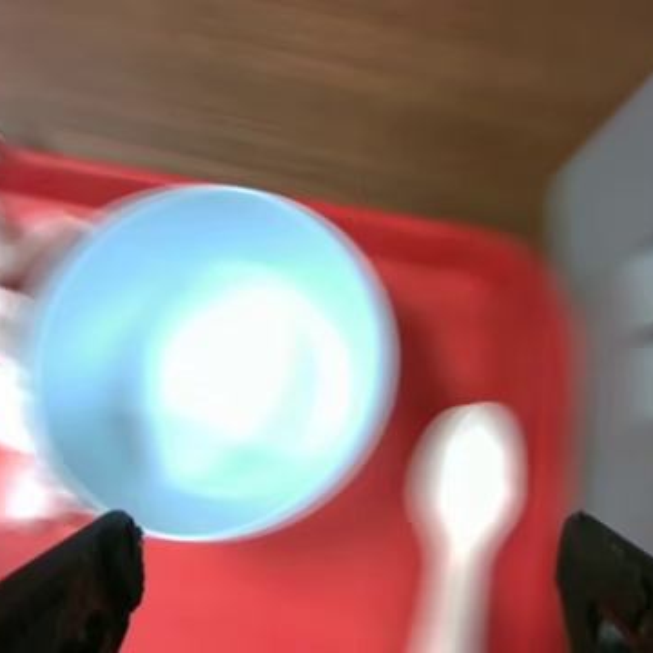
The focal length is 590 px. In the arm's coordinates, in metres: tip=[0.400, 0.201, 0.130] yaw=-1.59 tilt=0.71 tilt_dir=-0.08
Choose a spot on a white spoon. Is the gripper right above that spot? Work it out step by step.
White spoon: pixel (468, 463)
Going straight down, the gripper lands at: (330, 512)
Gap right in the picture ≈ 0.053 m
Gap up in the picture ≈ 0.018 m
Picture right, in the arm's axes = (cos(yaw), sin(yaw)) = (cos(-1.59), sin(-1.59)) = (-0.019, -1.000)
Picture up, in the arm's axes = (-sin(yaw), cos(yaw)) = (1.000, -0.019)
Move = gap right * picture right + gap up * picture up = 0.053 * (-0.019, -1.000) + 0.018 * (1.000, -0.019) = (0.017, -0.053) m
Goal = tip + move = (0.400, 0.201) + (0.017, -0.053) = (0.417, 0.148) m
Distance to move = sqrt(0.017^2 + (-0.053)^2) = 0.056 m
Lined up (within 0.02 m)? 0.056 >= 0.02, so no
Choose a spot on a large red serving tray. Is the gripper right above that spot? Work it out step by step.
Large red serving tray: pixel (307, 588)
Going straight down, the gripper lands at: (330, 512)
Gap right in the picture ≈ -0.008 m
Gap up in the picture ≈ -0.027 m
Picture right, in the arm's axes = (cos(yaw), sin(yaw)) = (cos(-1.59), sin(-1.59)) = (-0.019, -1.000)
Picture up, in the arm's axes = (-sin(yaw), cos(yaw)) = (1.000, -0.019)
Move = gap right * picture right + gap up * picture up = -0.008 * (-0.019, -1.000) + (-0.027) * (1.000, -0.019) = (-0.027, 0.009) m
Goal = tip + move = (0.400, 0.201) + (-0.027, 0.009) = (0.373, 0.210) m
Distance to move = sqrt((-0.027)^2 + 0.009^2) = 0.028 m
Lined up (within 0.02 m)? 0.028 >= 0.02, so no
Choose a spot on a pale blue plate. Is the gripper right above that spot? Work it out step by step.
Pale blue plate: pixel (214, 341)
Going straight down, the gripper lands at: (330, 512)
Gap right in the picture ≈ -0.048 m
Gap up in the picture ≈ 0.066 m
Picture right, in the arm's axes = (cos(yaw), sin(yaw)) = (cos(-1.59), sin(-1.59)) = (-0.019, -1.000)
Picture up, in the arm's axes = (-sin(yaw), cos(yaw)) = (1.000, -0.019)
Move = gap right * picture right + gap up * picture up = -0.048 * (-0.019, -1.000) + 0.066 * (1.000, -0.019) = (0.067, 0.047) m
Goal = tip + move = (0.400, 0.201) + (0.067, 0.047) = (0.467, 0.248) m
Distance to move = sqrt(0.067^2 + 0.047^2) = 0.082 m
Lined up (within 0.02 m)? 0.082 >= 0.02, so no
